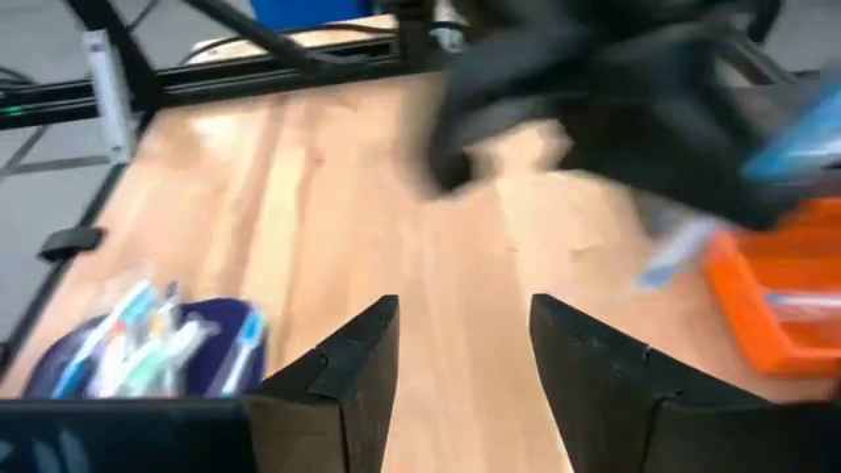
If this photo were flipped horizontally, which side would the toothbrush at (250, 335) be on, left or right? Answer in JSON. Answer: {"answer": "right"}
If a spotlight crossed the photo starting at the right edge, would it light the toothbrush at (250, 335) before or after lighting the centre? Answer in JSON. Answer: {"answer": "after"}
